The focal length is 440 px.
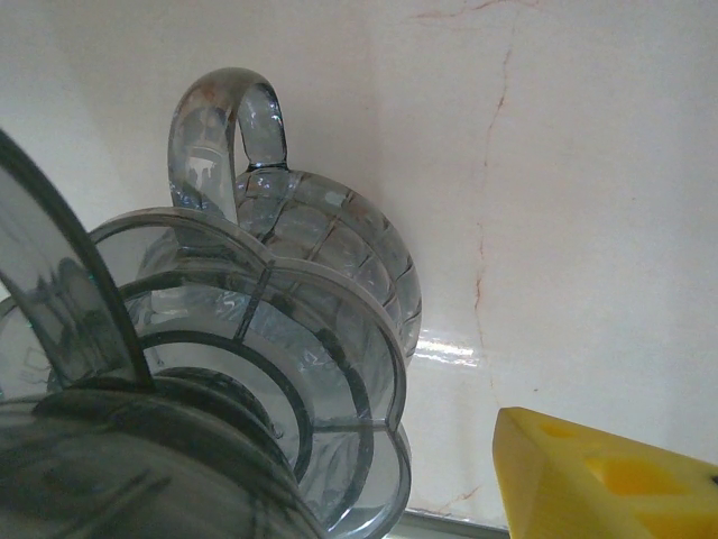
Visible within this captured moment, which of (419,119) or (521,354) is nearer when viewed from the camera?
(419,119)

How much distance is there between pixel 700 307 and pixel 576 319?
0.051m

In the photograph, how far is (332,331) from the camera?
95mm

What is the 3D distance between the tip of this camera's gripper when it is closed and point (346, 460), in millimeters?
13

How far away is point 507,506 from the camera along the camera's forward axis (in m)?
0.088

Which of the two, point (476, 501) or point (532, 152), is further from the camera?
point (476, 501)

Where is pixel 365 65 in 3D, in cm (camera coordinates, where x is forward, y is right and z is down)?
(16.7, 0.3, -7.8)

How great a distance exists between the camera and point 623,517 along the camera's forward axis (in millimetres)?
54

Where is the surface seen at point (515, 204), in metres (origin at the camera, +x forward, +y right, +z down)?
(0.178, 0.064, -0.026)

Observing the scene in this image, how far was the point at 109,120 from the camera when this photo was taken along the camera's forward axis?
178 millimetres

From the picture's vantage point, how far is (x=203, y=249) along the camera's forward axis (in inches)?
3.73

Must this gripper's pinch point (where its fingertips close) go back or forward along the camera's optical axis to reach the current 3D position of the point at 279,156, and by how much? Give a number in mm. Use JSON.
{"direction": "forward", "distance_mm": 62}

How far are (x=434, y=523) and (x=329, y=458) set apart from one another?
15.7 cm

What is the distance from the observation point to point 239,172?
0.180 metres

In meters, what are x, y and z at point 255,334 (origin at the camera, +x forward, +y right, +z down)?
(0.093, -0.021, 0.014)

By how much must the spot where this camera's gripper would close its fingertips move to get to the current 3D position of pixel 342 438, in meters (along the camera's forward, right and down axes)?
(0.006, -0.005, 0.005)

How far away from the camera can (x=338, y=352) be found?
94mm

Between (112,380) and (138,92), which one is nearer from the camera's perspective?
(112,380)

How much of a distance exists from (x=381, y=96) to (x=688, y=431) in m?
0.203

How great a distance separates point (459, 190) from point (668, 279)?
0.096 metres

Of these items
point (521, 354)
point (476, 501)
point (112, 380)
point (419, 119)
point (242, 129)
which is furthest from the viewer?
point (476, 501)

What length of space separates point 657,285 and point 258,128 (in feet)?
0.563

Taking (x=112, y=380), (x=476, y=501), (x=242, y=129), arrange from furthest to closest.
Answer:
(x=476, y=501) > (x=242, y=129) > (x=112, y=380)

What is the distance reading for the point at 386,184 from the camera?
17.9 cm

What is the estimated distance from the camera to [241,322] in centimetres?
9.2

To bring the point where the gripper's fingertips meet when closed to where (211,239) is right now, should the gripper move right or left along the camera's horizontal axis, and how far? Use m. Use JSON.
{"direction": "left", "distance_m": 0.033}

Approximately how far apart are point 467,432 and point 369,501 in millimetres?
117
